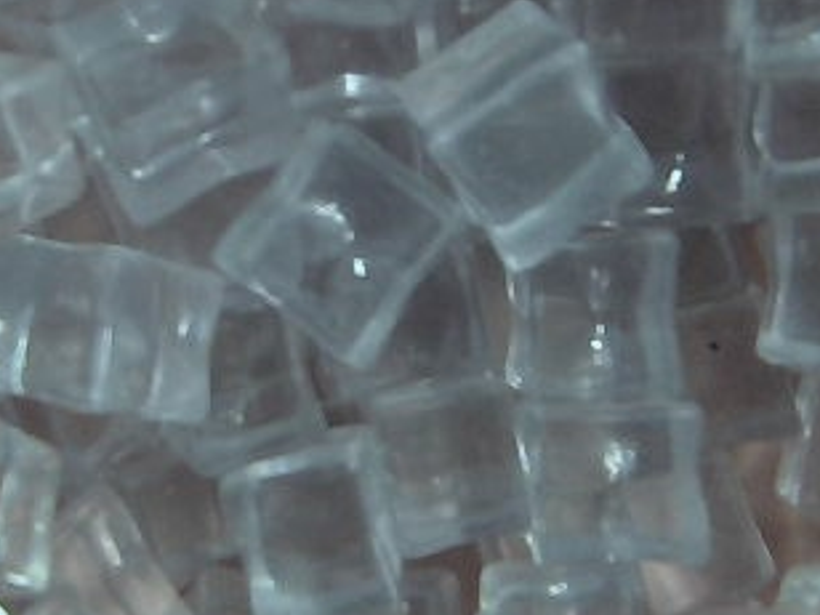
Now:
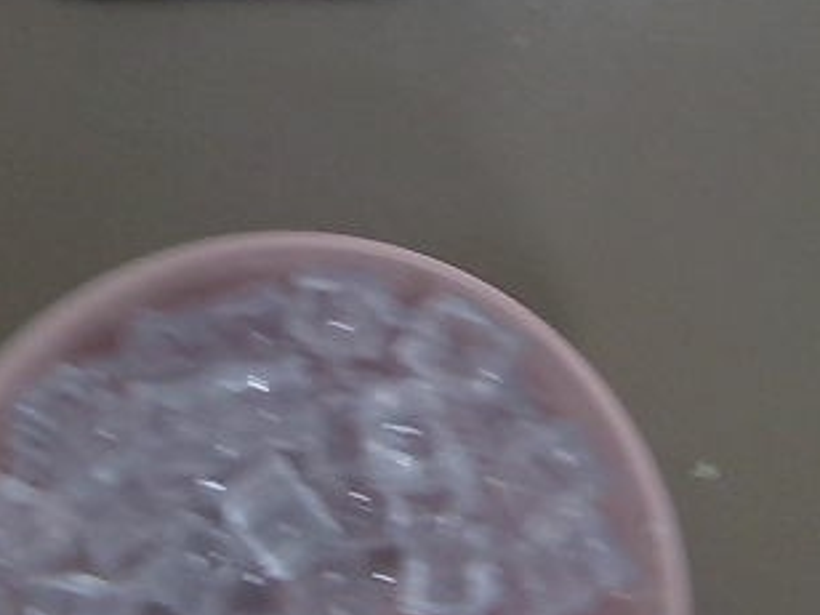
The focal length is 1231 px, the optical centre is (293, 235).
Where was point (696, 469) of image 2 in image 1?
out of view
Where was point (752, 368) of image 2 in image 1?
out of view
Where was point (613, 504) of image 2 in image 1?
out of view
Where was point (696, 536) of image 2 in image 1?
out of view
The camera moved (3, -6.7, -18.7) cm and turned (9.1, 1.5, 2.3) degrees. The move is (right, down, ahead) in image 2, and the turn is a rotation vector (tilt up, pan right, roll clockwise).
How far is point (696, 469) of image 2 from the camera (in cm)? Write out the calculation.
Same point in image 1: out of view, so can't triangulate
Depth ≈ 40.7 cm
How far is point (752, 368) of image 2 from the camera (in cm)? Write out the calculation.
Same point in image 1: out of view, so can't triangulate
Depth ≈ 41.0 cm
